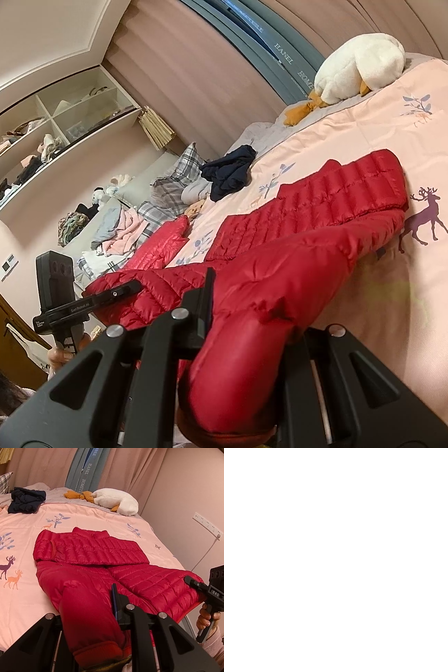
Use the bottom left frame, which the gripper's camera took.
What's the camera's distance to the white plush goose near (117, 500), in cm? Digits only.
82.4
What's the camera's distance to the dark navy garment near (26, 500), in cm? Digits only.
40.3
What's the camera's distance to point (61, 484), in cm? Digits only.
97.3
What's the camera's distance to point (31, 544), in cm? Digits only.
23.8
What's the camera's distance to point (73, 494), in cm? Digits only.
83.8
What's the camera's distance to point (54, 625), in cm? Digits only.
6.1
